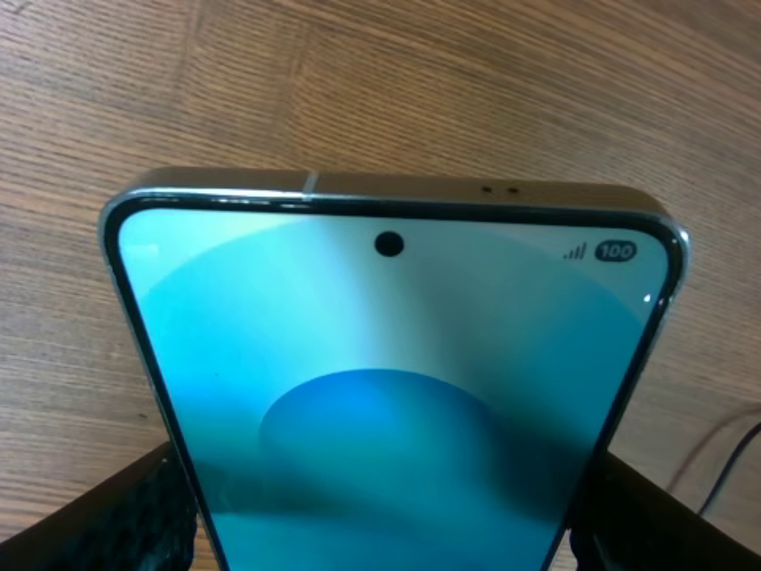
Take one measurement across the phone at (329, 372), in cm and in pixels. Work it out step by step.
Real size ≈ 7.2 cm
Edges: (147, 367), (635, 382)
Size in pixels = √((635 − 147)² + (382 − 367)²) = 488 px
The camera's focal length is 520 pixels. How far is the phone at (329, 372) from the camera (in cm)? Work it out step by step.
Distance from the camera = focal length × real size ÷ size in pixels = 520 × 7.2 ÷ 488 = 7.7 cm
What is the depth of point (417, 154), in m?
0.210
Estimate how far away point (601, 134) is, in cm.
22.1
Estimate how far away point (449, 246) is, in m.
0.065
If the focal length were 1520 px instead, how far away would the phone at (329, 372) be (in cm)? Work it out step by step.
Distance from the camera = focal length × real size ÷ size in pixels = 1520 × 7.2 ÷ 488 = 22.4 cm
